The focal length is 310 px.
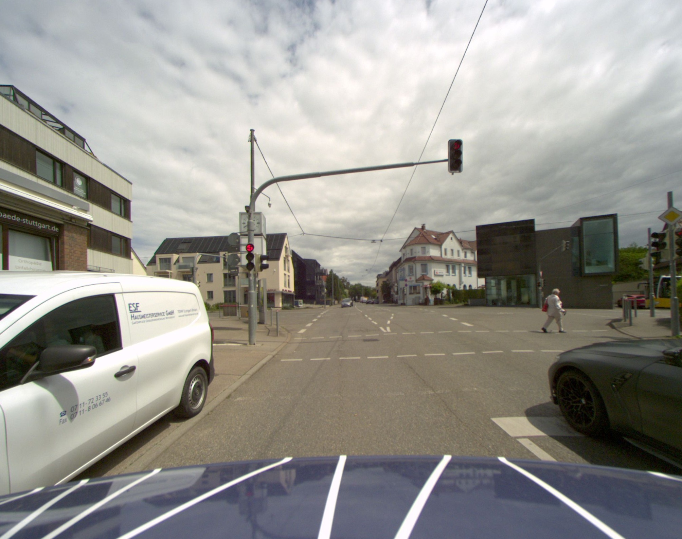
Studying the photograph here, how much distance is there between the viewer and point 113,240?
81.3 ft

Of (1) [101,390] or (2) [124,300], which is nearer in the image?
(1) [101,390]

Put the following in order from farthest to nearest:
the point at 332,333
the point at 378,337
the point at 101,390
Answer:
the point at 332,333 → the point at 378,337 → the point at 101,390

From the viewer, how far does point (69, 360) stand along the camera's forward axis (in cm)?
239

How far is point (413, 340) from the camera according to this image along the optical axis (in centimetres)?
1049

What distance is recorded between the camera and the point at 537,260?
1360 inches

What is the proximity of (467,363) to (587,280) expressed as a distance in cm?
3459

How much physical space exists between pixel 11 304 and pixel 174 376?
62.8 inches

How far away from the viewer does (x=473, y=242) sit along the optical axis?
6191 centimetres

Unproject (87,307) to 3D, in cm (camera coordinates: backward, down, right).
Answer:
(-260, 32, -212)

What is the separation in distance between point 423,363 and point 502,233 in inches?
1346

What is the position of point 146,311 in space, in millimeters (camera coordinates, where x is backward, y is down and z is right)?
(-3284, 460, -2065)

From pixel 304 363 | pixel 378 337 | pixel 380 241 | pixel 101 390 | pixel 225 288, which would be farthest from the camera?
pixel 225 288

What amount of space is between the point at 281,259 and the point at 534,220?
113 feet

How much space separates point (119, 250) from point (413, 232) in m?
44.2

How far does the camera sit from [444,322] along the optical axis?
16.0m

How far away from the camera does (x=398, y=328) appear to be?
45.4 feet

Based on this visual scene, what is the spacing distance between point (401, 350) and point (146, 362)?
23.5 ft

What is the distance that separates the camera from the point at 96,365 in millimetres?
2639

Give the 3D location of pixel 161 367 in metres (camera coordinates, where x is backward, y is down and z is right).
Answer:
(-3.24, 1.06, -1.91)

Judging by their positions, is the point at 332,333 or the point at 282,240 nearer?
the point at 332,333

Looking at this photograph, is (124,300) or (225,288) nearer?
(124,300)

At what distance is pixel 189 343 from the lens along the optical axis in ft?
12.8
